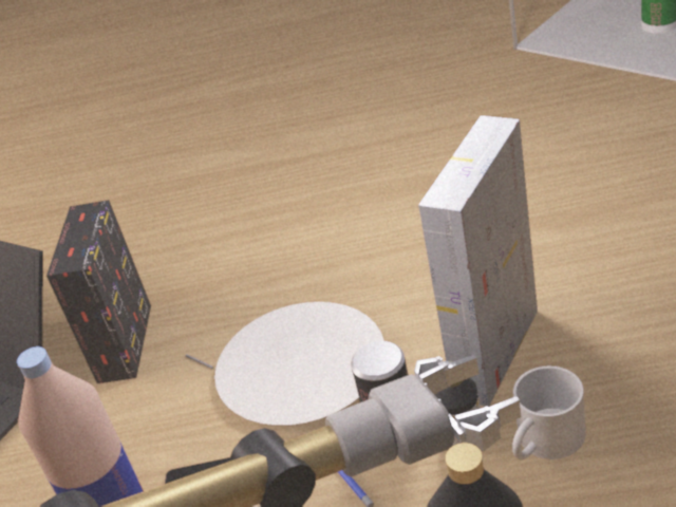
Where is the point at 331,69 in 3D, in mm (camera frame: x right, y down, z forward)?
(-14, -379, 2111)

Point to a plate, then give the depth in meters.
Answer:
(294, 362), 1.433 meters

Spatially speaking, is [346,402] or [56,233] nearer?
[346,402]

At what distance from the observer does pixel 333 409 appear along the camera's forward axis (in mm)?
1332

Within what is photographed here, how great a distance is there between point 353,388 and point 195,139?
79.9 centimetres

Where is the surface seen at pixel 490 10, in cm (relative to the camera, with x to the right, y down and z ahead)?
(32.5, -51.9, 218.6)

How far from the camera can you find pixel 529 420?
1.187m

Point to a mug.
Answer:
(549, 429)

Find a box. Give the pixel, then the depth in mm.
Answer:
[482, 251], 1195 mm

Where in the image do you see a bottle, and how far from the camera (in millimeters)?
(72, 433), 1076 millimeters

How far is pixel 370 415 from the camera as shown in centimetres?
102.7

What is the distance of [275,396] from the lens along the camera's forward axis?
1387 mm

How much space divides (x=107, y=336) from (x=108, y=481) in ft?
1.080

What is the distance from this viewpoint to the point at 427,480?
1.232 m

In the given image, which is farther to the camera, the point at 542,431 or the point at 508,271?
the point at 508,271

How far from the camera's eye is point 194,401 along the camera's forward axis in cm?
141.5

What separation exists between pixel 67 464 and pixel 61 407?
6.9 cm

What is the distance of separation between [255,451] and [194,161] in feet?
3.287

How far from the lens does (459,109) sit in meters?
1.890

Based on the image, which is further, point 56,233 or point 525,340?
point 56,233

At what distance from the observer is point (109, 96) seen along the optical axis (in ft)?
7.234
